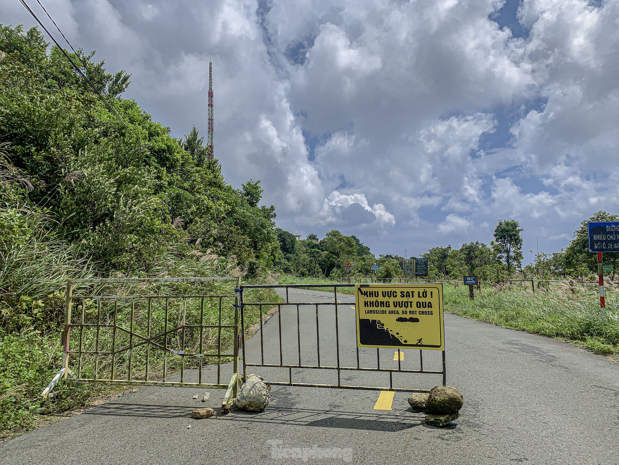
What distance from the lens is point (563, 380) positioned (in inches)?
220

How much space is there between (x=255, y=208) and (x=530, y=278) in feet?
66.4

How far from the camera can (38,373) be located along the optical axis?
4.73m

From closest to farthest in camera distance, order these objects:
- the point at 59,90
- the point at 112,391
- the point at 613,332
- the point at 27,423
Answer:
1. the point at 27,423
2. the point at 112,391
3. the point at 613,332
4. the point at 59,90

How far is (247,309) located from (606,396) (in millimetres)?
10597

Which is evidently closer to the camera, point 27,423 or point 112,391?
point 27,423

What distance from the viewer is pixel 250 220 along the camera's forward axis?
26.8 m

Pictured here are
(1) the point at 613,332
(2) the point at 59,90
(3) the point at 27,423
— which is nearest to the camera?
(3) the point at 27,423

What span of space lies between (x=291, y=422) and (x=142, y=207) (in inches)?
298

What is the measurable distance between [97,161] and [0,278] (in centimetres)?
446

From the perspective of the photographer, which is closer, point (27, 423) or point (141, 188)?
point (27, 423)

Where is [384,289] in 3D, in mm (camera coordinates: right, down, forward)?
(1032, 784, 4781)

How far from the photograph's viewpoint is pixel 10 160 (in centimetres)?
820

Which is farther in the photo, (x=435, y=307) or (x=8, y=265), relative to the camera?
(x=8, y=265)

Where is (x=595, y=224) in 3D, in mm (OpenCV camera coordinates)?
(8063, -225, 9796)

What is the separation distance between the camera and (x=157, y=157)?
74.0ft

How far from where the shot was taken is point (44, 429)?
13.0 ft

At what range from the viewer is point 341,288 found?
36779 mm

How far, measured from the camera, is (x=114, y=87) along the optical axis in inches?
1035

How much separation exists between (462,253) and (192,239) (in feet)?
132

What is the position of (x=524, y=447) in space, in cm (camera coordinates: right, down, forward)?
(210, 210, 340)

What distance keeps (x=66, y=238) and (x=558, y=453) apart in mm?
9640

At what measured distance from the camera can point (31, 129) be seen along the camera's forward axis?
8424mm
